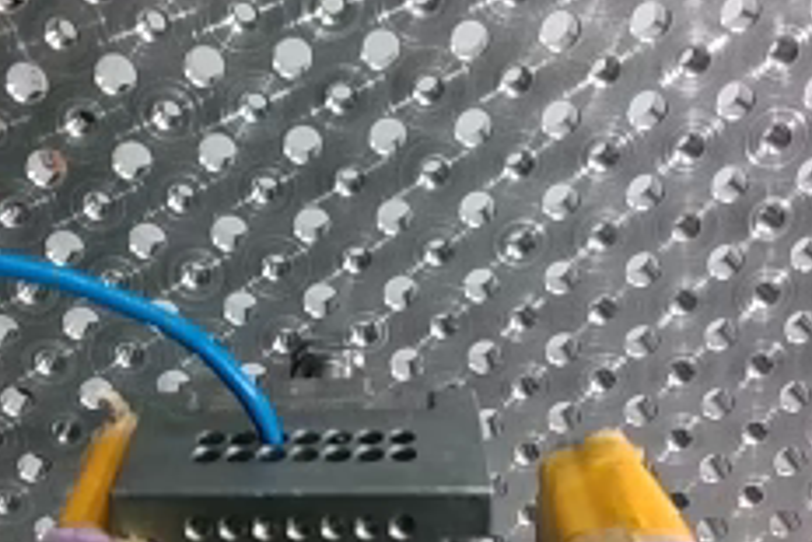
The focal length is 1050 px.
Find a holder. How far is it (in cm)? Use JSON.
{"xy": [306, 505], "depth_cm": 12.6}
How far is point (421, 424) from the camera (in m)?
0.136
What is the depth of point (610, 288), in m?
0.262
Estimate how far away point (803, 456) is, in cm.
28.3
